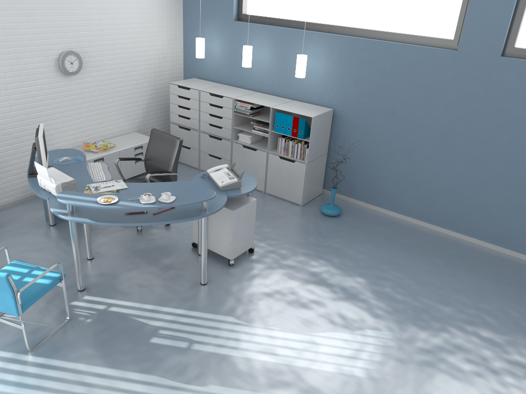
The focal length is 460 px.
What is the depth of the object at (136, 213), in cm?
367.2
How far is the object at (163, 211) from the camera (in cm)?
374.5
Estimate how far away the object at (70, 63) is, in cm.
528.9
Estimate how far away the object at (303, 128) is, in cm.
542.0
